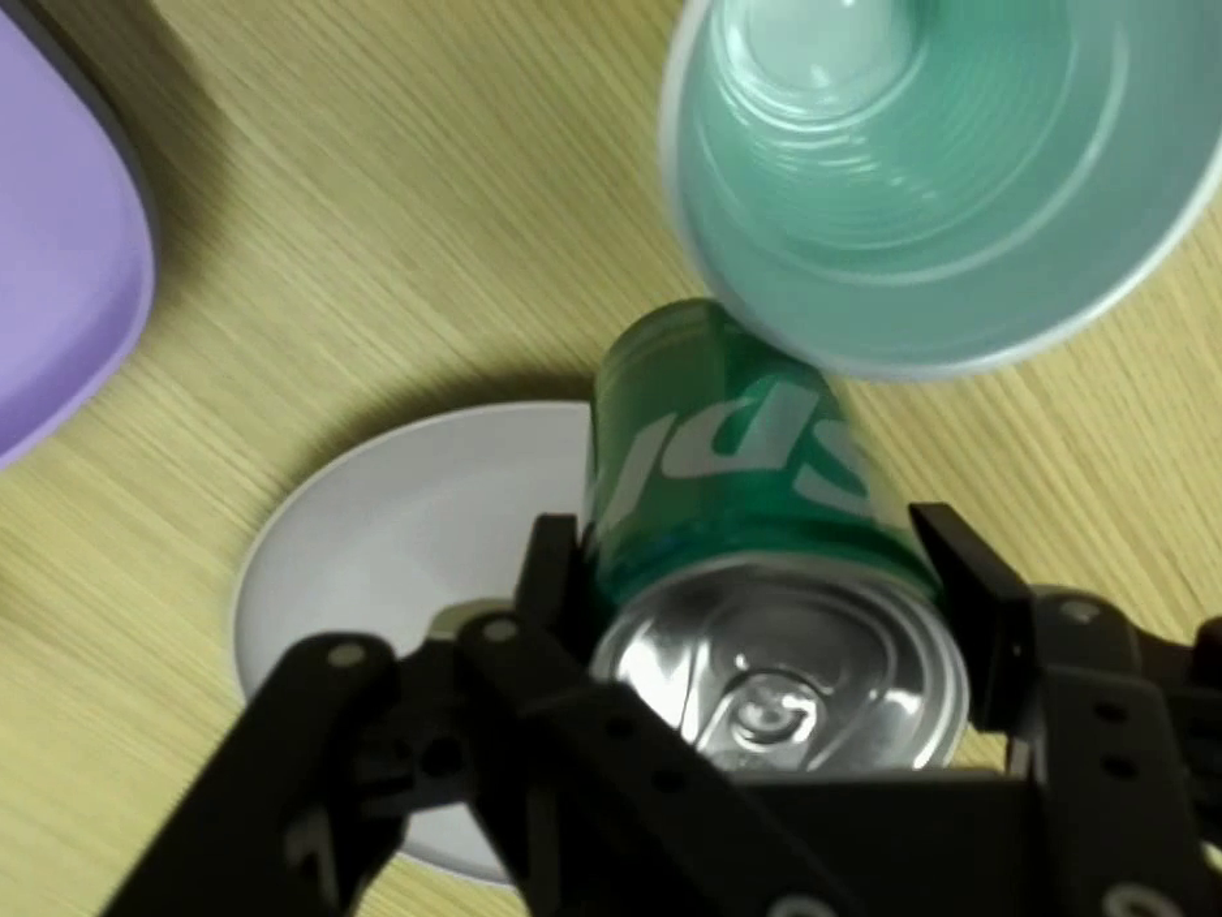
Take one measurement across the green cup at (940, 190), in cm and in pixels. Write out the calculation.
Actual size ≈ 8.9 cm
Edges: (666, 190), (1214, 190)
Size in the image = 1214 - 666 = 548 px
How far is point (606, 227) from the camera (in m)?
0.288
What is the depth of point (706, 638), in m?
0.131
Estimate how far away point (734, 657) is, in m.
0.132
